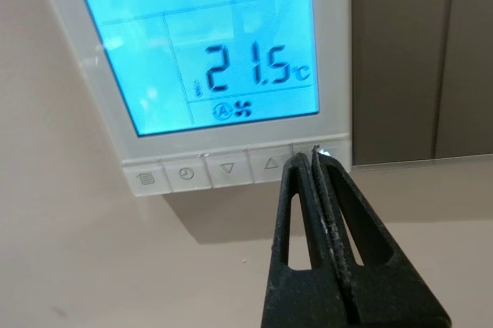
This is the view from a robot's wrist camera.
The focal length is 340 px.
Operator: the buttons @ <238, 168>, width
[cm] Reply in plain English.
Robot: The buttons @ <238, 168> is roughly 1.6cm across.
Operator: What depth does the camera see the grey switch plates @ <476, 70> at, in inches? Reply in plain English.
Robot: The estimated depth of the grey switch plates @ <476, 70> from the camera is 4.4in.
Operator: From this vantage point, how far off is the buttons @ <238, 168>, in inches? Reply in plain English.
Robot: The estimated depth of the buttons @ <238, 168> from the camera is 5.2in.
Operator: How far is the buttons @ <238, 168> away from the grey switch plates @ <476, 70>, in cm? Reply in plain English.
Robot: The direct distance between the buttons @ <238, 168> and the grey switch plates @ <476, 70> works out to 8.9cm.
